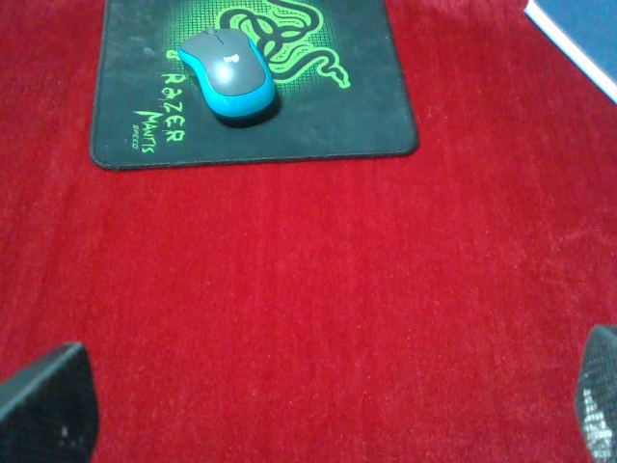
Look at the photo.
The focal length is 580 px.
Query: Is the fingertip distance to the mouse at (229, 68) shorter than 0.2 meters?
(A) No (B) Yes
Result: (A) No
